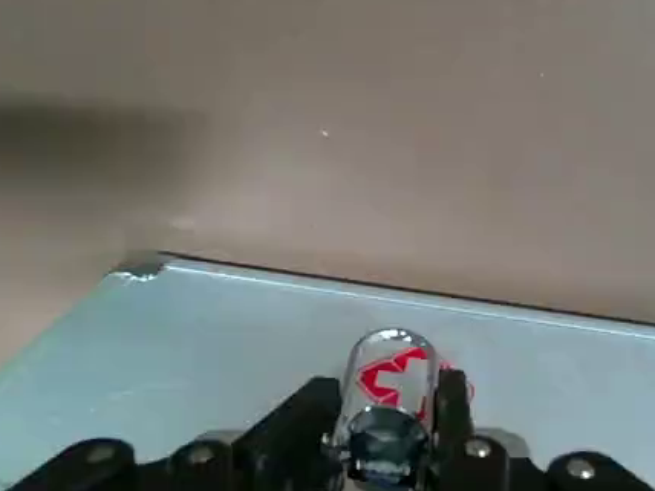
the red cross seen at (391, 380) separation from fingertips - 0.7 cm.
